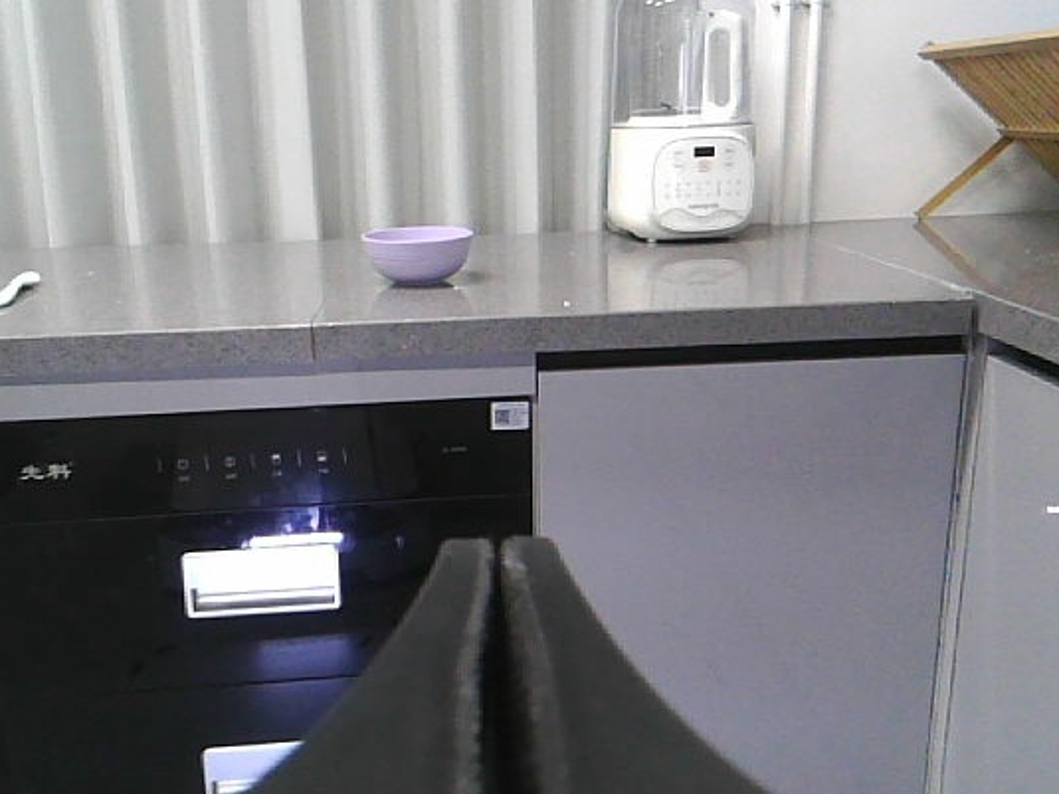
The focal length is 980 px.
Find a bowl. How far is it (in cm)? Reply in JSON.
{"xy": [424, 252], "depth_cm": 111.3}
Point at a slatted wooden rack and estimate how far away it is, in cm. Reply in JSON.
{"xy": [1058, 88], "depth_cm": 128.4}
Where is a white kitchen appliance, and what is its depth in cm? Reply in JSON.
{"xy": [683, 137], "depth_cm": 137.2}
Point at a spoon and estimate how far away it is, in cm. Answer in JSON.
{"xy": [10, 288], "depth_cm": 115.3}
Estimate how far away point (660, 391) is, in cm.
102.0
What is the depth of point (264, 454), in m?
1.013
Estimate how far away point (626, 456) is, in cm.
103.8
